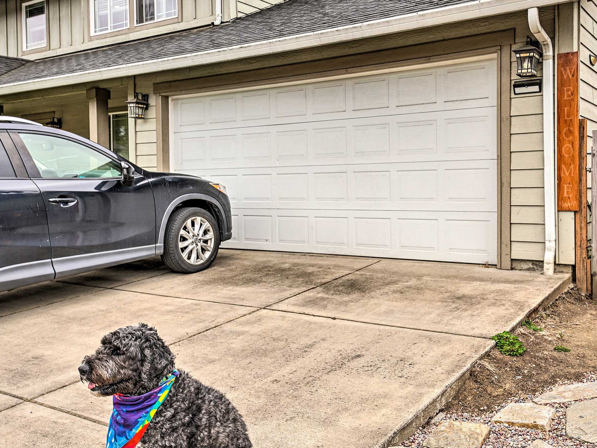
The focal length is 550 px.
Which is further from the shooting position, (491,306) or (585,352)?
(491,306)

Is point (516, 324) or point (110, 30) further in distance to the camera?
point (110, 30)

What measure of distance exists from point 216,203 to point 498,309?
3.33m

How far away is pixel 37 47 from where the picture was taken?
1212 centimetres

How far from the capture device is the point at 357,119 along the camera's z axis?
645 cm

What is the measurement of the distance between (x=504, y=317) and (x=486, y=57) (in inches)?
116

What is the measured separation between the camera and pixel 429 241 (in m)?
6.01

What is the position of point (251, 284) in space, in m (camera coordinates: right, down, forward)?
(-0.43, 0.57, 5.27)

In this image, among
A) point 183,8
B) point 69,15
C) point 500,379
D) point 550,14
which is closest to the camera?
point 500,379

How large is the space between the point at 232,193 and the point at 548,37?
445 cm

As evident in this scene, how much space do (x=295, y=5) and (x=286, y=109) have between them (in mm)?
3125

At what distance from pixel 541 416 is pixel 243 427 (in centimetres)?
150

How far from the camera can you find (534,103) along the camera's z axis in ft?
17.0

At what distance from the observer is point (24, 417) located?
8.91 ft

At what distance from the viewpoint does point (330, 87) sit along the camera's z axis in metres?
6.64

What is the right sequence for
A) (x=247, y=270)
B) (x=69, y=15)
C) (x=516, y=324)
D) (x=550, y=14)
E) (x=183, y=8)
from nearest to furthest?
1. (x=516, y=324)
2. (x=550, y=14)
3. (x=247, y=270)
4. (x=183, y=8)
5. (x=69, y=15)

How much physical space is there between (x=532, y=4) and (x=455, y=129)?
150 centimetres

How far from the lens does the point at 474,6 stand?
4.93 m

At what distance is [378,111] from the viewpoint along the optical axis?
20.6 feet

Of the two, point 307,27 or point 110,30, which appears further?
point 110,30

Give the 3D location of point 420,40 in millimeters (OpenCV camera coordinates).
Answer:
(1335, -1992, 5754)

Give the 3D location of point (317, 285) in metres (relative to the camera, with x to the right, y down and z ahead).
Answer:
(0.20, 0.57, 5.11)

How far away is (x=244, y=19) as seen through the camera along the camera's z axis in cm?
893
